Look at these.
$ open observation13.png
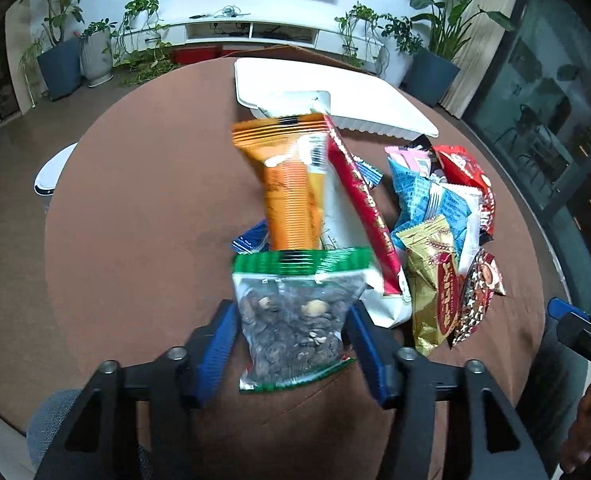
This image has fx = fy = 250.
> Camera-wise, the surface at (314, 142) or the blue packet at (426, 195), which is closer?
the surface at (314, 142)
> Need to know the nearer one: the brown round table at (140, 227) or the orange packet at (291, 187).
the orange packet
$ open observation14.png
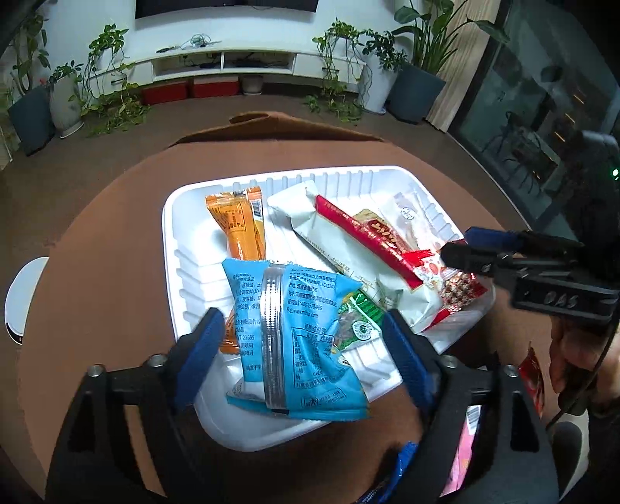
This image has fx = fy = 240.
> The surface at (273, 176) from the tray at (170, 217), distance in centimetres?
9.1 cm
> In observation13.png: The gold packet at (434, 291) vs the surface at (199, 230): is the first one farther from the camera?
nope
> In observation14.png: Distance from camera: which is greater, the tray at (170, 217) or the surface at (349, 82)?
the surface at (349, 82)
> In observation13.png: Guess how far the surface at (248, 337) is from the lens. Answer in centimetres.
10.0 cm
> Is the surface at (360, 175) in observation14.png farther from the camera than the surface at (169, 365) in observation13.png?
yep
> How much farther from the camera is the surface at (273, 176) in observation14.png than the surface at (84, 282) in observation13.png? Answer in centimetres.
8.8 cm
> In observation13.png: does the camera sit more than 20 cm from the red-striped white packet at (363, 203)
nope
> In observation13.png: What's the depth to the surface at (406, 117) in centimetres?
28.8 cm
